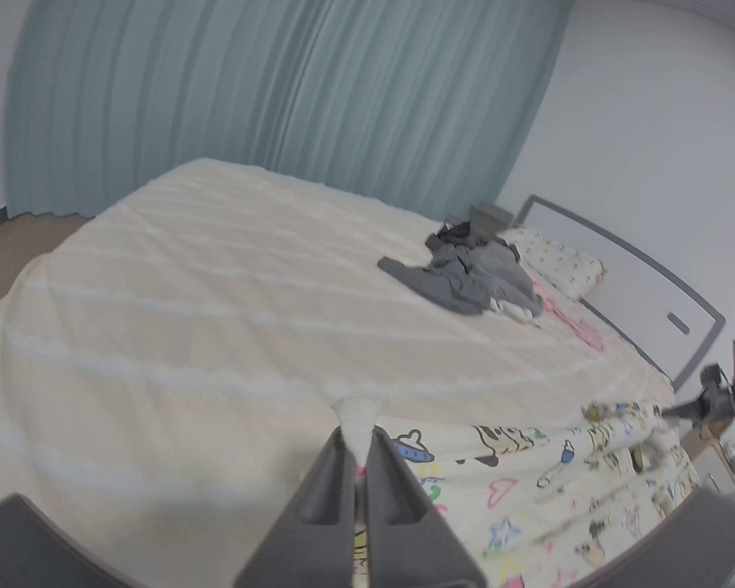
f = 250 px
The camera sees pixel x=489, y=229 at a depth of 69.5 in.
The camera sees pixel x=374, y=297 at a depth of 13.3 in.
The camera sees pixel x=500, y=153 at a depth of 64.0 in.
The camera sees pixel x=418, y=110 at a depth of 48.8 in.
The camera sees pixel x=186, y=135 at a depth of 35.3 in.
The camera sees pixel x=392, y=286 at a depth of 15.2 in.
